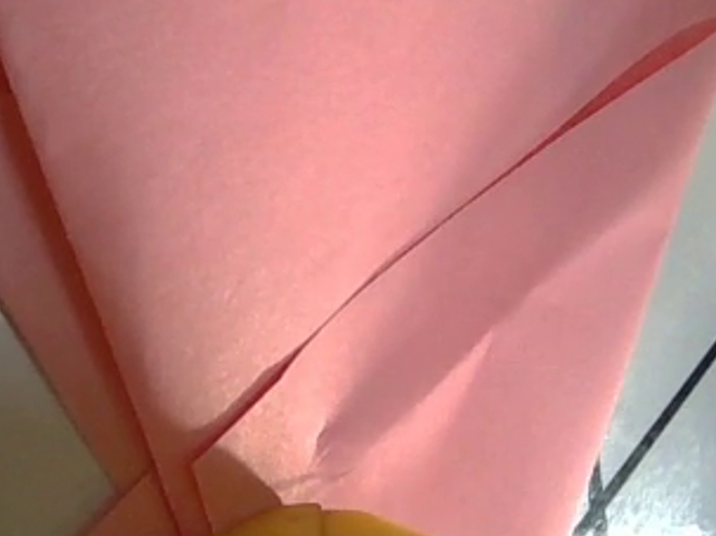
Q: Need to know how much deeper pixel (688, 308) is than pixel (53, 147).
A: 3.8 inches.
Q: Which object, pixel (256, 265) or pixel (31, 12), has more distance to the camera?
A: Pixel (256, 265).
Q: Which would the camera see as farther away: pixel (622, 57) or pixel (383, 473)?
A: Pixel (622, 57).
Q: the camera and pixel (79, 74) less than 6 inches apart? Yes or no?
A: Yes.
